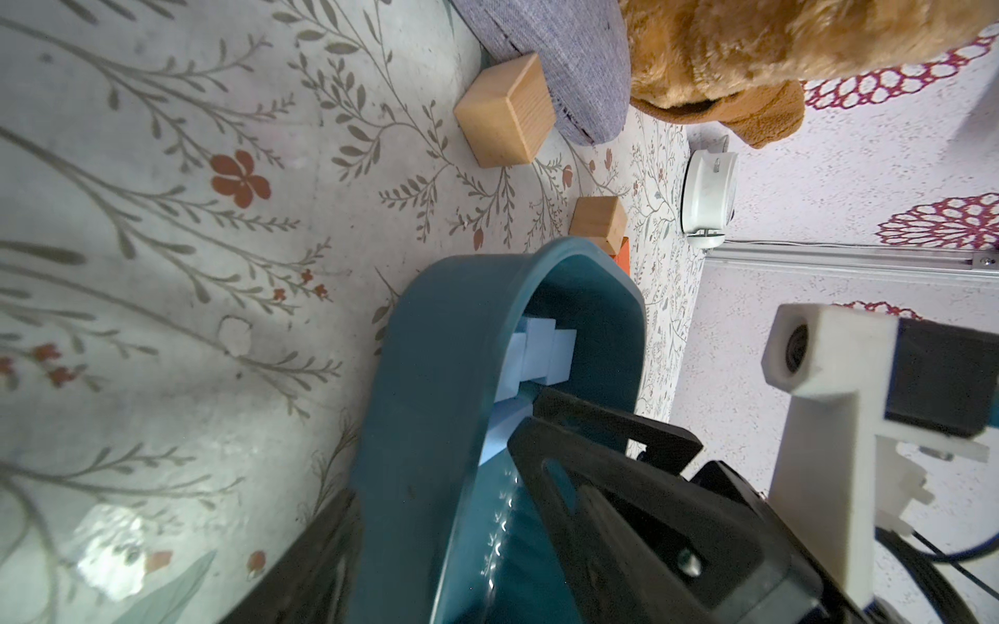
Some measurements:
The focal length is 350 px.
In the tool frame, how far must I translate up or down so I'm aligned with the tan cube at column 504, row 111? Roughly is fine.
Up: 9 centimeters
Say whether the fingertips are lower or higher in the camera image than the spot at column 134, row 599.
Higher
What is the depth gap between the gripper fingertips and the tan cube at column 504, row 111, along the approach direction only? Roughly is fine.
About 10 centimeters
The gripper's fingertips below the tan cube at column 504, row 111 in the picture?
Yes
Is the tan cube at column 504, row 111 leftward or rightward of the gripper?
Right
